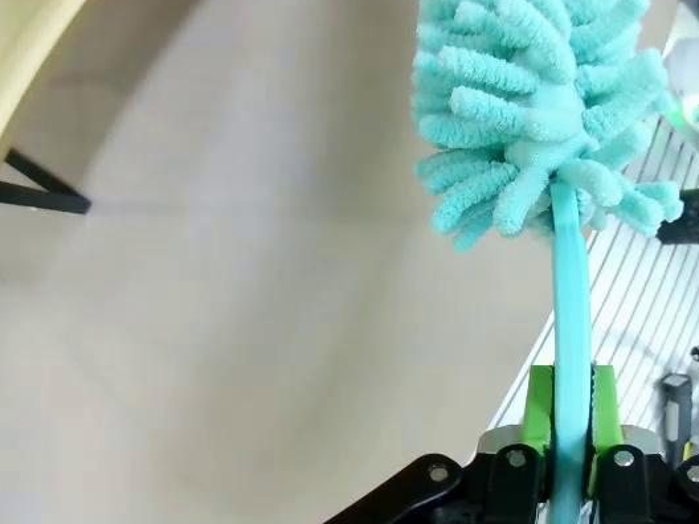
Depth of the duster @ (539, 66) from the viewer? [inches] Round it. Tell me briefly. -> About 5 in.
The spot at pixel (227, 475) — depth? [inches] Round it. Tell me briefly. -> 14 in from the camera.
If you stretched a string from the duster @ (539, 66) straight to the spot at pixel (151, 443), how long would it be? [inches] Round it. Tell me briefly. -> Close to 14 in.
